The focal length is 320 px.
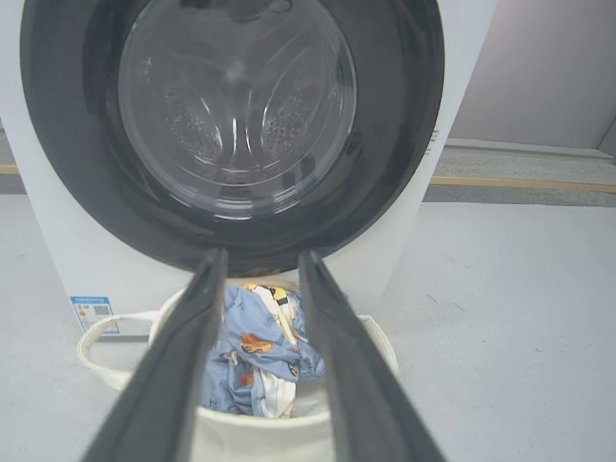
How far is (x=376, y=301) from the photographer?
69.4 cm

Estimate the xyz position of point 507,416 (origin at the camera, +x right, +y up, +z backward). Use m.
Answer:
(0.394, -0.368, -0.658)

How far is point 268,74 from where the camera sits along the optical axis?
0.397 m

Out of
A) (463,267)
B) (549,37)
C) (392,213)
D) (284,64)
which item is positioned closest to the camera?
(284,64)

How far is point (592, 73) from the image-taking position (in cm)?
158.7

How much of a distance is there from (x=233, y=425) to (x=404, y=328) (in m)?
0.539

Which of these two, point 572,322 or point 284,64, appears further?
point 572,322

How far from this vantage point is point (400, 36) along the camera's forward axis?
0.358 meters

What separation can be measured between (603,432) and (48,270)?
134.4 centimetres

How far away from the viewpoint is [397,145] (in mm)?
436

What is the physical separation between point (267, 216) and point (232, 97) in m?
0.179

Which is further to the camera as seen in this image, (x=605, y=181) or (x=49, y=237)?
(x=605, y=181)

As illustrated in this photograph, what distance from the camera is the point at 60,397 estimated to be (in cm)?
53.7

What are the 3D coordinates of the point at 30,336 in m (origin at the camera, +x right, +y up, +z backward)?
(-0.611, -0.236, -0.624)

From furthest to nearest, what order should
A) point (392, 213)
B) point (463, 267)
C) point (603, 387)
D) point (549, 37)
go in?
point (549, 37)
point (463, 267)
point (603, 387)
point (392, 213)

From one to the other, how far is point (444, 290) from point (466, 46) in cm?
68.4

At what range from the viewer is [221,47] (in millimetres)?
368

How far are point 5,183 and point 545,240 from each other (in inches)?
80.88

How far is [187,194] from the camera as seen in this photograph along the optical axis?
0.469 meters

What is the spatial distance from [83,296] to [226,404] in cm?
34.1

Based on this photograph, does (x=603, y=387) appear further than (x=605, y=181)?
No

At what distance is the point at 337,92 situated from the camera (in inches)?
15.95

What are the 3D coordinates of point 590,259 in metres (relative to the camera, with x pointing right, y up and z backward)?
(0.988, -0.100, -1.177)
